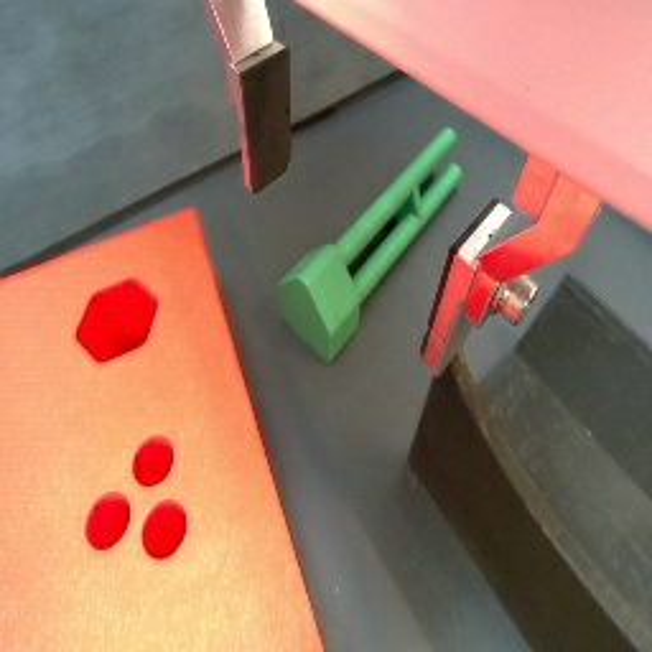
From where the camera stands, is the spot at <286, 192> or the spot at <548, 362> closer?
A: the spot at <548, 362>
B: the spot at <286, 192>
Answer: A: the spot at <548, 362>
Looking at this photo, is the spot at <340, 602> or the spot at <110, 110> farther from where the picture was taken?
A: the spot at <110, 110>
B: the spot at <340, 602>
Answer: A: the spot at <110, 110>
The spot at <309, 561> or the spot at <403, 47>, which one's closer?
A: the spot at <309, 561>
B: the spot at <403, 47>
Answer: B: the spot at <403, 47>
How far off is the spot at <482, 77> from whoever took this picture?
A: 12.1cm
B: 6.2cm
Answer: B: 6.2cm
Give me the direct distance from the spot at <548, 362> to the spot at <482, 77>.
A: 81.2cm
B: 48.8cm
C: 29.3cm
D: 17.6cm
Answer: D: 17.6cm
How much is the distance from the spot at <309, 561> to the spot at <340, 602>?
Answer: 1.8cm
